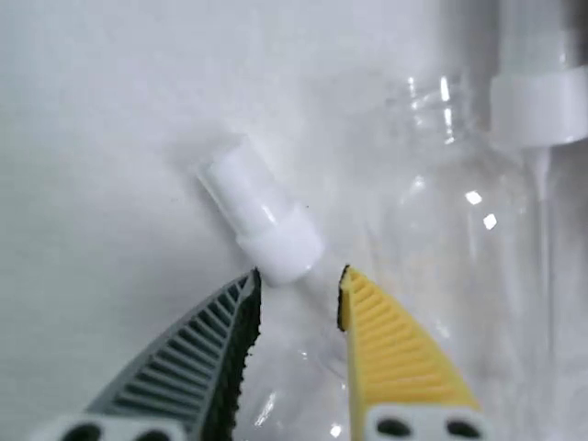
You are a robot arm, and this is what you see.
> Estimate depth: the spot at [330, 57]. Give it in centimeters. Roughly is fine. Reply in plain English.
Maybe 12 cm.
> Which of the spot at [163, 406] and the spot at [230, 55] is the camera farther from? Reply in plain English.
The spot at [230, 55] is further away.
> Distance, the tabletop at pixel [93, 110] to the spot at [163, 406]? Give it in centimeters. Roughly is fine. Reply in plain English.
Around 9 cm, point to point.
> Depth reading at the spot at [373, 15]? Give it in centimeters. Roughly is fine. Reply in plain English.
Close to 11 cm.
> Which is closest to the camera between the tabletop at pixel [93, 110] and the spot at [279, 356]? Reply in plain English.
The tabletop at pixel [93, 110].
